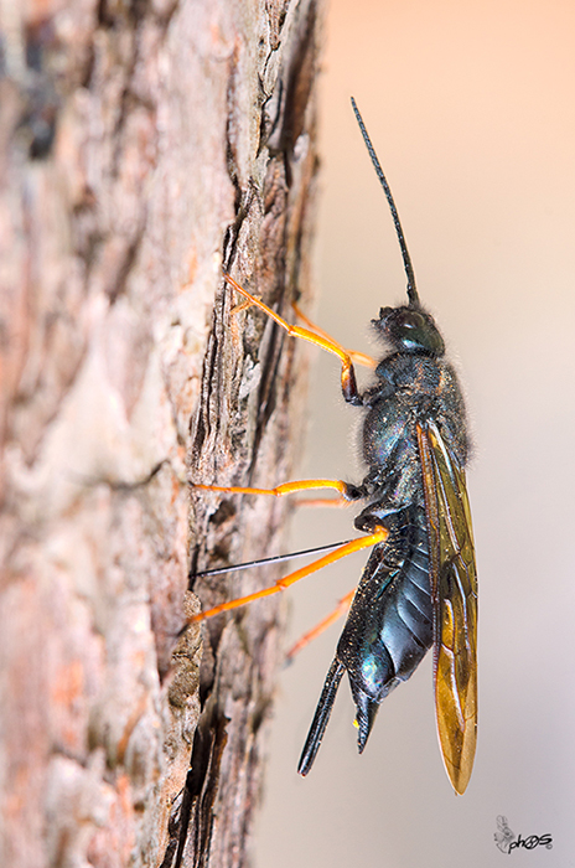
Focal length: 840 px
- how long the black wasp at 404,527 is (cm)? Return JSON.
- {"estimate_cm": 3.8}
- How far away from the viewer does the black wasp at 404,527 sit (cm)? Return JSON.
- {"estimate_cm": 4.8}
